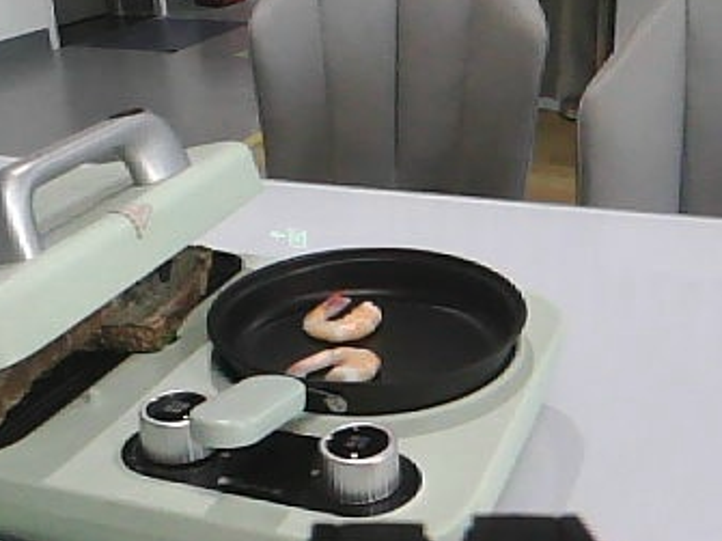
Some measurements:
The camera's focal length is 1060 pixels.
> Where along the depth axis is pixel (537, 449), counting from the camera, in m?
~0.562 metres
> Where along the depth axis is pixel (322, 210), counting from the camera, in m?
~0.924 metres
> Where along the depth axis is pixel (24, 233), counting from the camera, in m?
~0.471 metres
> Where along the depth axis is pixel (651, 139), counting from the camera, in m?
~1.270 metres
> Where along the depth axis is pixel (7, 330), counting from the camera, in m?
~0.443 metres
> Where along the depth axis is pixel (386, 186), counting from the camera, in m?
~1.889 metres
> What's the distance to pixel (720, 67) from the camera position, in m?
~1.272 metres
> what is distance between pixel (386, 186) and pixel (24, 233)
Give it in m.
~1.437 metres
